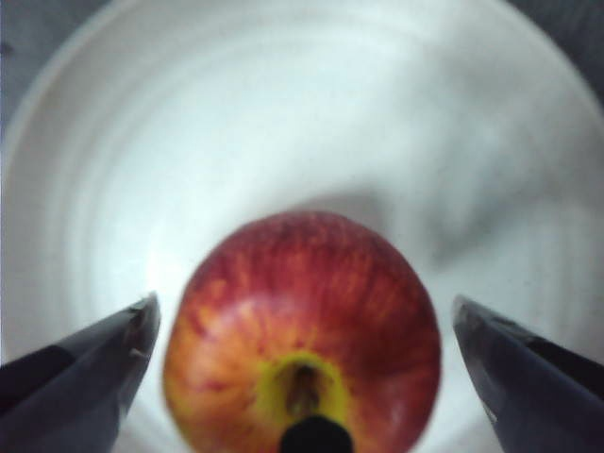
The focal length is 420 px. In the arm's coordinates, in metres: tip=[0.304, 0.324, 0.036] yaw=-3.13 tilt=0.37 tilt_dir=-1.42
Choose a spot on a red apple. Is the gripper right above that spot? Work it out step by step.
Red apple: pixel (304, 330)
Where the gripper would land: (309, 307)
Offset right in the picture ≈ 0.001 m
Offset up in the picture ≈ 0.005 m (measured in the arm's xy plane; from this camera angle, the point appears below the landing spot)
Picture right, in the arm's axes = (cos(yaw), sin(yaw)) = (cos(-3.13), sin(-3.13)) = (-1.000, -0.012)
Picture up, in the arm's axes = (-sin(yaw), cos(yaw)) = (0.012, -1.000)
Move = offset right × picture right + offset up × picture up = 0.001 × (-1.000, -0.012) + 0.005 × (0.012, -1.000) = (-0.001, -0.005) m
Target = tip + move = (0.304, 0.324) + (-0.001, -0.005) = (0.303, 0.319) m
Length of the move = √((-0.001)² + (-0.005)²) = 0.005 m
Lined up (within 0.02 m)? 0.005 < 0.02, so yes
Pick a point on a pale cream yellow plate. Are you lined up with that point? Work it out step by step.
Pale cream yellow plate: pixel (142, 142)
Where the gripper would land: (309, 307)
Offset right in the picture ≈ -0.059 m
Offset up in the picture ≈ 0.054 m
Picture right, in the arm's axes = (cos(yaw), sin(yaw)) = (cos(-3.13), sin(-3.13)) = (-1.000, -0.012)
Picture up, in the arm's axes = (-sin(yaw), cos(yaw)) = (0.012, -1.000)
Move = offset right × picture right + offset up × picture up = -0.059 × (-1.000, -0.012) + 0.054 × (0.012, -1.000) = (0.060, -0.053) m
Target = tip + move = (0.304, 0.324) + (0.060, -0.053) = (0.364, 0.271) m
Length of the move = √(0.060² + (-0.053)²) = 0.080 m
Lined up (within 0.02 m)? 0.080 ≥ 0.02, so no
